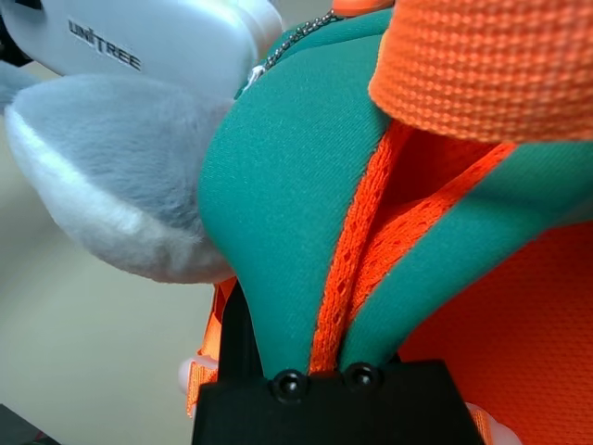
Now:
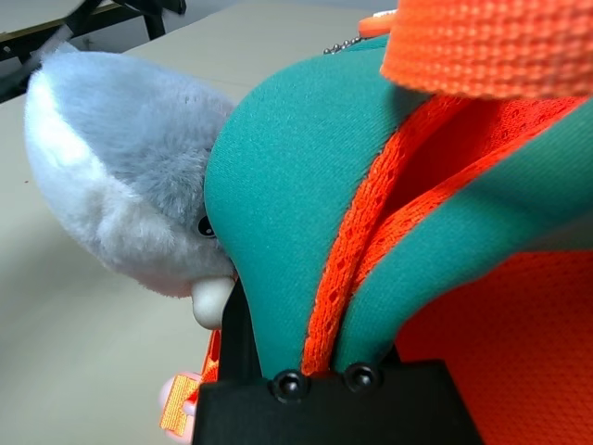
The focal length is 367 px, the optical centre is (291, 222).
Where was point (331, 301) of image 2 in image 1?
moved
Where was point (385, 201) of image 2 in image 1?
on the gripper
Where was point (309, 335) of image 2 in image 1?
moved
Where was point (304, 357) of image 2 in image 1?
moved
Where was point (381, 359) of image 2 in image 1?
on the gripper
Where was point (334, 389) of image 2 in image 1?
on the gripper
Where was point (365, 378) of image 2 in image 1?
on the gripper
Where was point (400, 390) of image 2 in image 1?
on the gripper
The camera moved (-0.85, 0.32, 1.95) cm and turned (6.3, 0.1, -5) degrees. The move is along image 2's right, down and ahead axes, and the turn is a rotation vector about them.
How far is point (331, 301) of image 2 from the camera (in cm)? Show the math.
Same point in image 1: it moved, so can't triangulate
Estimated depth ≈ 6.5 cm
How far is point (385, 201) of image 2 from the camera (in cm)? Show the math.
Same point in image 1: it moves with the camera, so can't triangulate
Estimated depth ≈ 6.6 cm
